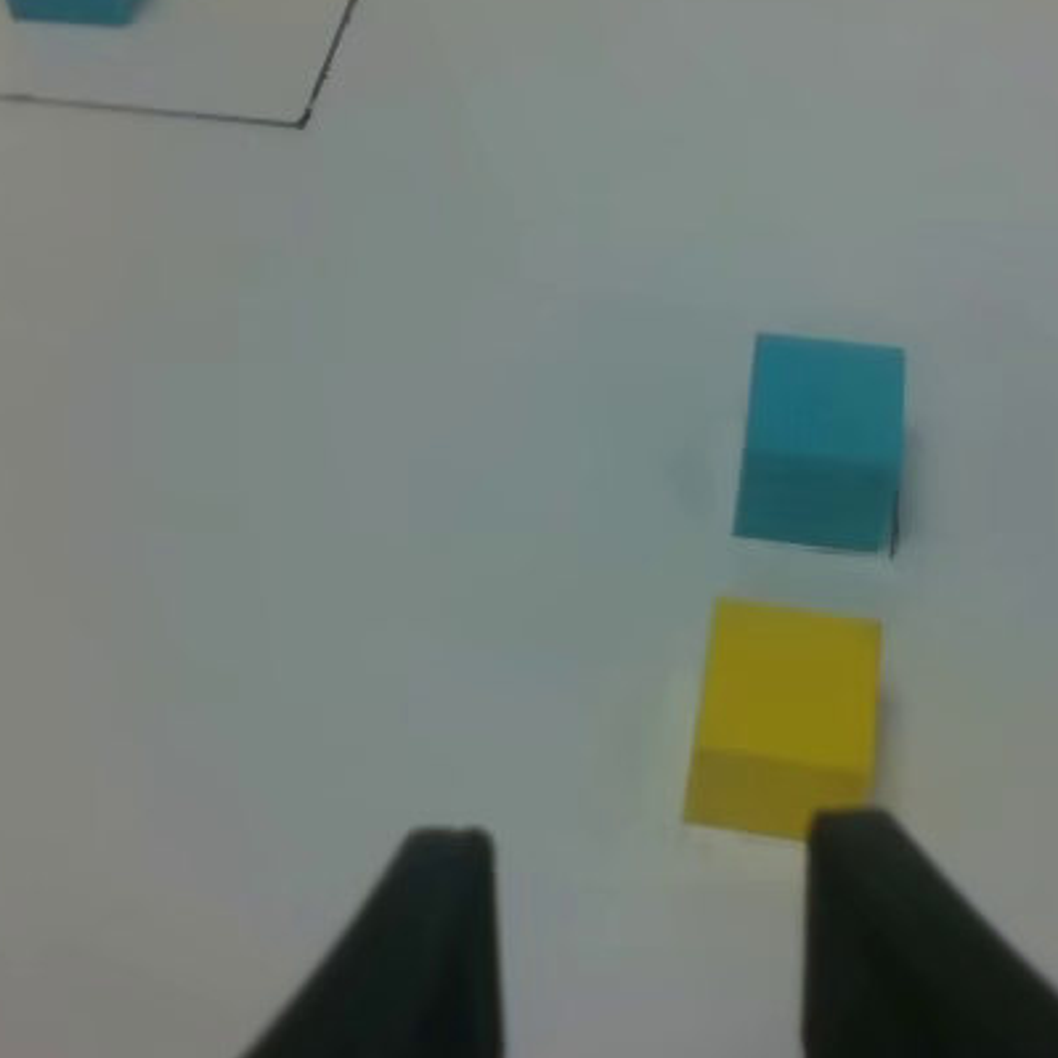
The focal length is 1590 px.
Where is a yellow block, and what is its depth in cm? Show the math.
Location: (788, 714)
Edge pixels: (773, 835), (806, 612)
Size in the image = √((806 − 773)² + (835 − 612)²) = 225 px
Actual size ≈ 5.3 cm
Distance from the camera = focal length × actual size / size in the image = 1590 × 5.3 / 225 = 37.5 cm
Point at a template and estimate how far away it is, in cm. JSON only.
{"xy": [234, 54], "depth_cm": 58.2}
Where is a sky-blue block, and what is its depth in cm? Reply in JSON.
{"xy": [818, 441], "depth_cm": 41.1}
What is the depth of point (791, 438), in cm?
41.1
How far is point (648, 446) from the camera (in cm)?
46.3
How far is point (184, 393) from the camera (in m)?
0.478
